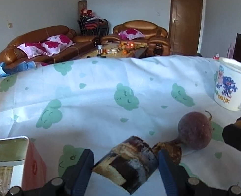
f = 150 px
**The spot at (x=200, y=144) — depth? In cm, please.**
about 16.2 centimetres

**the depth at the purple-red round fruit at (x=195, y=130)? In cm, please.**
about 16.2 centimetres

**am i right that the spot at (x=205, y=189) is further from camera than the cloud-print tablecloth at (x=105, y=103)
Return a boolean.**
false

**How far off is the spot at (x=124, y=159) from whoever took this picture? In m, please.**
about 0.099 metres

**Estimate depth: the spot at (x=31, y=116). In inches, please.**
about 9.6 inches

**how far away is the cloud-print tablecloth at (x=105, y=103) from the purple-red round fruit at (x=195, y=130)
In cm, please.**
about 16.6 centimetres

